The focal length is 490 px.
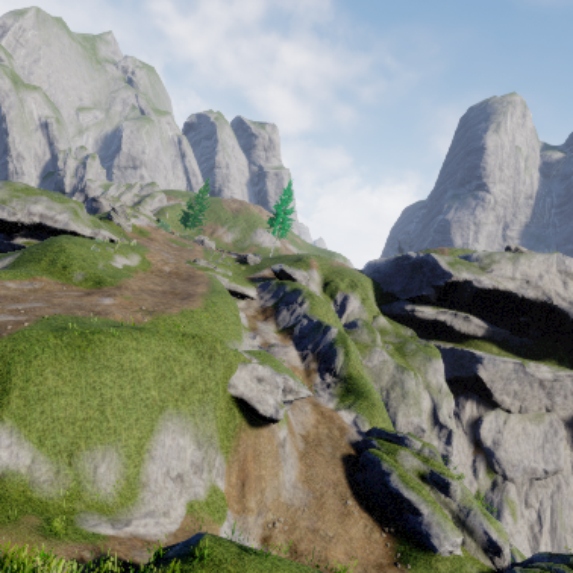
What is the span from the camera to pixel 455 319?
5998 centimetres

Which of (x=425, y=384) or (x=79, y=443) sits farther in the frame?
(x=425, y=384)

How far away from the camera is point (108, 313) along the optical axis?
1000 inches

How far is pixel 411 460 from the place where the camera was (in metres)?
27.8

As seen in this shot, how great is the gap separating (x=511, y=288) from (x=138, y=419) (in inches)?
1979

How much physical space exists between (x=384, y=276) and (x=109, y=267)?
3977 cm

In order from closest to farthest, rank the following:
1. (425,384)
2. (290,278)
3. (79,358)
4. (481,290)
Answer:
(79,358) < (425,384) < (290,278) < (481,290)

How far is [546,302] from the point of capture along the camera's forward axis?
59.6m

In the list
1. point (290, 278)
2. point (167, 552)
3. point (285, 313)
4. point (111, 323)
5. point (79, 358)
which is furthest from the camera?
point (290, 278)

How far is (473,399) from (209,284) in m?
34.2

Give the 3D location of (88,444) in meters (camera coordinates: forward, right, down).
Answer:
(17.98, -7.91, 6.35)

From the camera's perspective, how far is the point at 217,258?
60.7m

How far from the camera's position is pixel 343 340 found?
127 feet

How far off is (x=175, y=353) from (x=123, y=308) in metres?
7.72

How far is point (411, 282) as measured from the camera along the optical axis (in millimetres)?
62488

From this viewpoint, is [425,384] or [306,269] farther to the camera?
[306,269]

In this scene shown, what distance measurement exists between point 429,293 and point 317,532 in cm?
4082

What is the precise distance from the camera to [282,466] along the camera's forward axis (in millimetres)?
24493

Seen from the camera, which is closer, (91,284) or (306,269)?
(91,284)

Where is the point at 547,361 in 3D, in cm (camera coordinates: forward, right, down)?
(6163, 3001, 918)

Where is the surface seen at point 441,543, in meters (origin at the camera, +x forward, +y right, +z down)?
(23.22, 7.16, 12.16)

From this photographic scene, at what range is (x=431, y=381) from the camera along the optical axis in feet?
165

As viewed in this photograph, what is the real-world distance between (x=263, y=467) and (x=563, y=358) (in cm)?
5101
